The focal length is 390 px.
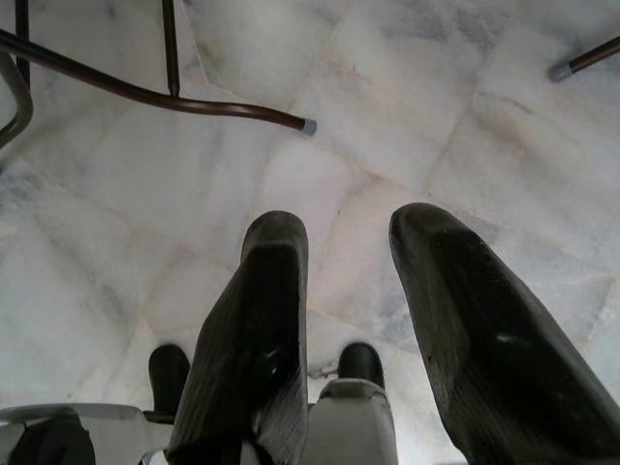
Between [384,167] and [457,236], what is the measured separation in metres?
0.60

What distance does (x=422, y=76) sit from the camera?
2.230 feet

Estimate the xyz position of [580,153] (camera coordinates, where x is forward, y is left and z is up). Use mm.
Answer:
(632, -435, 120)

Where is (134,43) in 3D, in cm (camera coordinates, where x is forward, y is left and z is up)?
(78.0, 35.5, 36.9)

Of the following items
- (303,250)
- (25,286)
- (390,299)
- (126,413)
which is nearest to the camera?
(303,250)

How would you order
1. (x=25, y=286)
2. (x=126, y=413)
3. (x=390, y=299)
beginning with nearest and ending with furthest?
(x=126, y=413)
(x=390, y=299)
(x=25, y=286)

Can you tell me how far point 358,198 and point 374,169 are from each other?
0.06 m

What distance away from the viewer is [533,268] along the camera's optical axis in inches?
24.35

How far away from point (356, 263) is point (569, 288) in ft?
1.09

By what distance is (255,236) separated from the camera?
0.09 meters

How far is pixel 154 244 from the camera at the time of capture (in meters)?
0.69

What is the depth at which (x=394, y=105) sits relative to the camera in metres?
0.68

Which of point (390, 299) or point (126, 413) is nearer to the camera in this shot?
point (126, 413)

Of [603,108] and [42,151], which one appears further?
[42,151]

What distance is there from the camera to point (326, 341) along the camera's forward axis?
63.2 centimetres

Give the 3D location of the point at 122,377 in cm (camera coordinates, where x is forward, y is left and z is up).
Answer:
(66.2, 32.1, -25.4)

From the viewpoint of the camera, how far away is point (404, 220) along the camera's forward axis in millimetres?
93

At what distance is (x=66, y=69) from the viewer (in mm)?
458

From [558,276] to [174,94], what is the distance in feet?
2.15

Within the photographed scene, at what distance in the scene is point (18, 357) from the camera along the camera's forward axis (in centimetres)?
69.0

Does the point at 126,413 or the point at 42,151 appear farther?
the point at 42,151

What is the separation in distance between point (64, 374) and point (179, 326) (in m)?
0.22

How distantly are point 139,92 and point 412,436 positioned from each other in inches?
25.13
